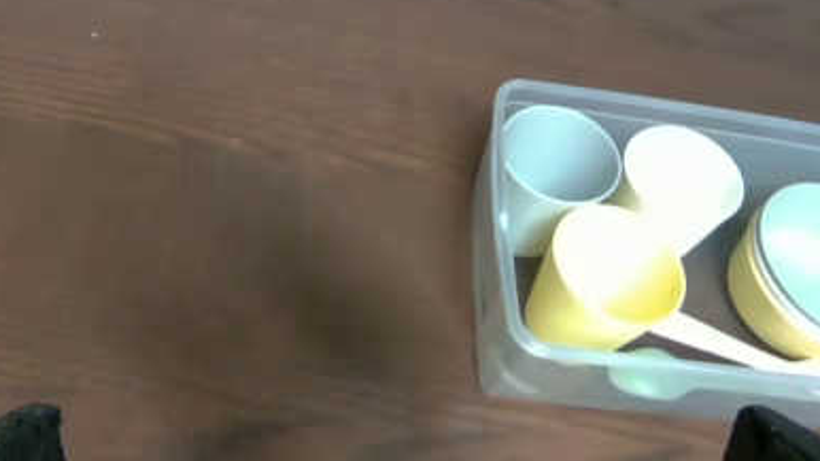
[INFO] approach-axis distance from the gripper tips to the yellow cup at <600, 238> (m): 0.283
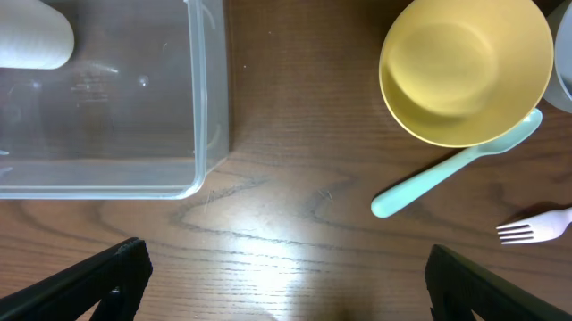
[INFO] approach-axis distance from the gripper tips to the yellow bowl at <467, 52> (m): 0.192
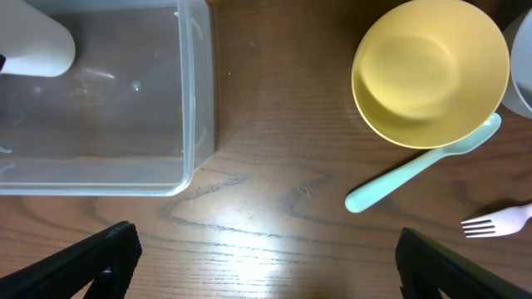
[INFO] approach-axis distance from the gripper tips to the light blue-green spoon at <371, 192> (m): 0.158
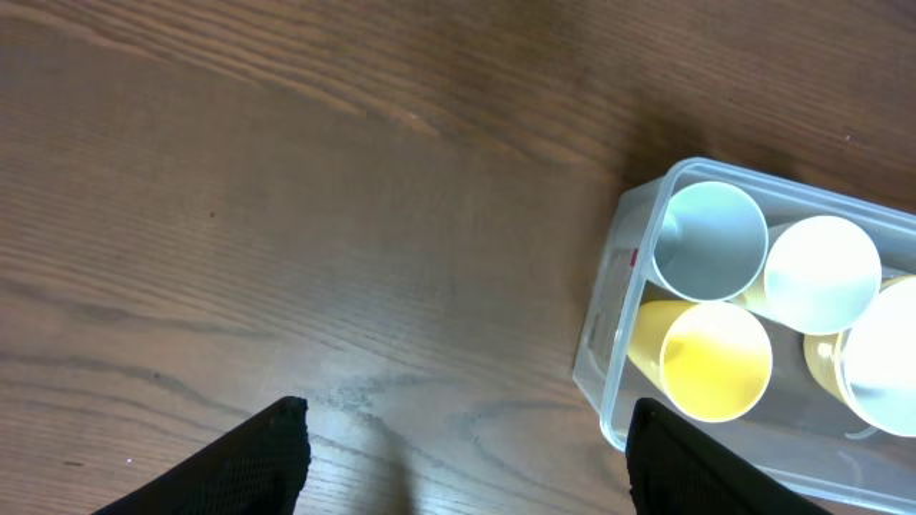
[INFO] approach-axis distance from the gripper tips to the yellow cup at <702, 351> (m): 0.191
